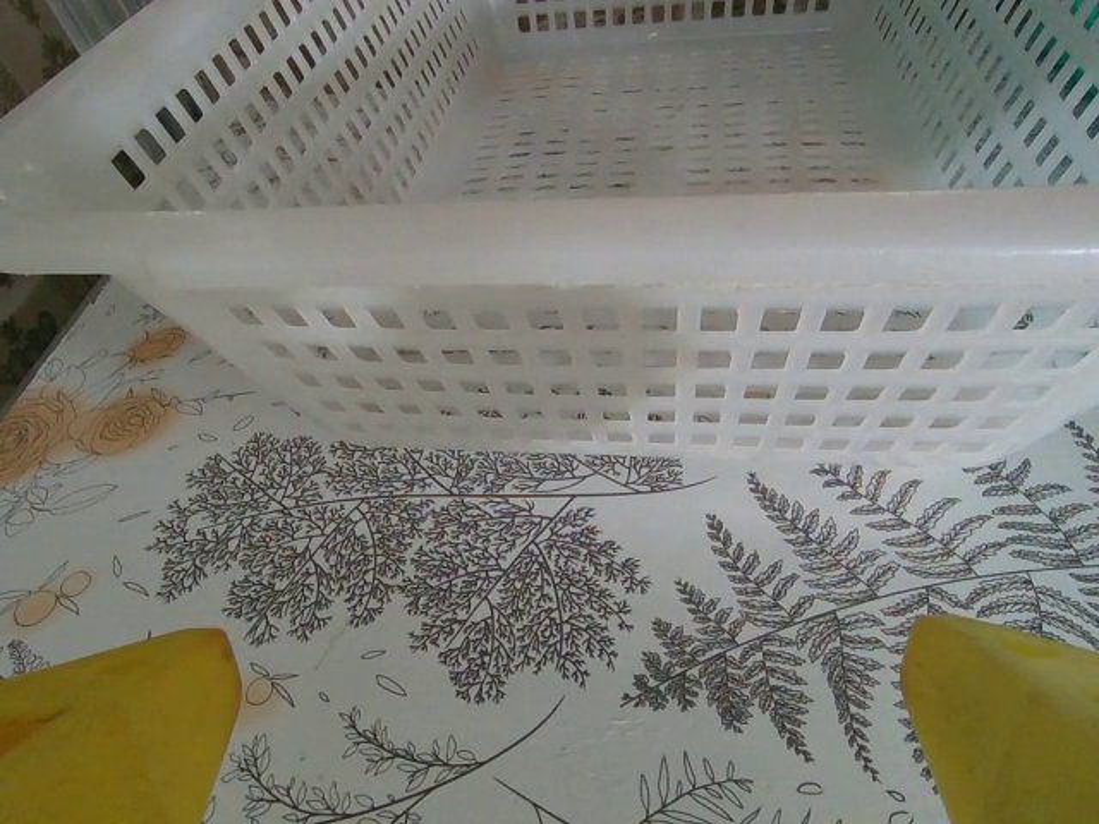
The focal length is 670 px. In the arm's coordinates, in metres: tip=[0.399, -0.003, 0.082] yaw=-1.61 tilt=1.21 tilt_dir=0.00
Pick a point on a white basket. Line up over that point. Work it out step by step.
White basket: pixel (550, 241)
Spot straight below the gripper: (601, 785)
Offset right in the image ≈ 0.003 m
Offset up in the image ≈ 0.039 m
Image right, in the arm's axes = (cos(yaw), sin(yaw)) = (cos(-1.61), sin(-1.61)) = (-0.039, -0.999)
Image up, in the arm's axes = (-sin(yaw), cos(yaw)) = (0.999, -0.039)
Move = offset right × image right + offset up × image up = 0.003 × (-0.039, -0.999) + 0.039 × (0.999, -0.039) = (0.039, -0.005) m
New position = tip + move = (0.399, -0.003) + (0.039, -0.005) = (0.438, -0.008) m
Distance to move = √(0.039² + (-0.005)²) = 0.039 m
Already lined up (within 0.02 m)? 0.039 ≥ 0.02, so no
